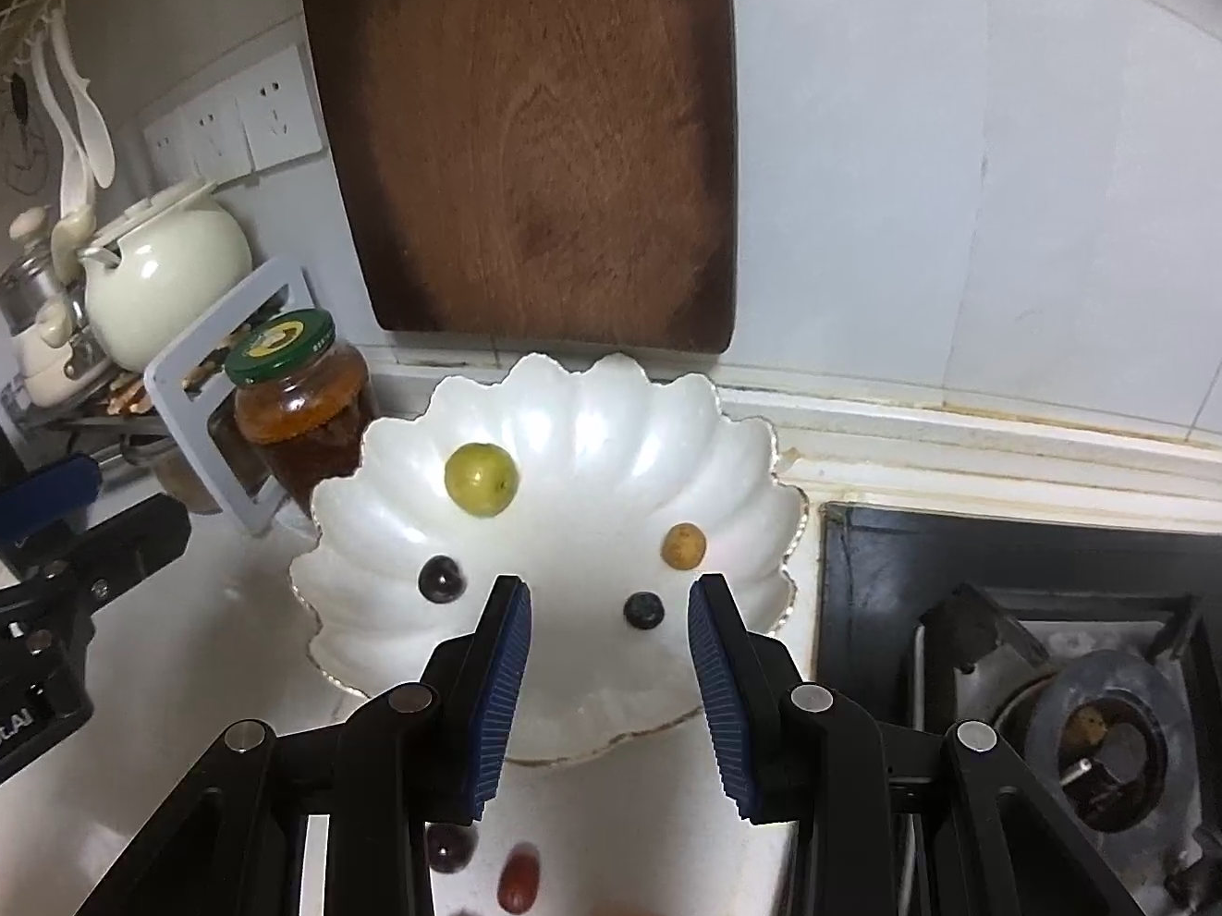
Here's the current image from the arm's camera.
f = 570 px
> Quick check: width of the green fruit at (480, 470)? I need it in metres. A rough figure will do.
Approximately 0.05 metres.
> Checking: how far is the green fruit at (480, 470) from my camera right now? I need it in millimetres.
Approximately 352 millimetres.
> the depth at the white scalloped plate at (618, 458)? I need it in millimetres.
Approximately 395 millimetres.
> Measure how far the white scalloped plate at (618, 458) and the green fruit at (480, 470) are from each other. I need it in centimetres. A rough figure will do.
Approximately 10 centimetres.
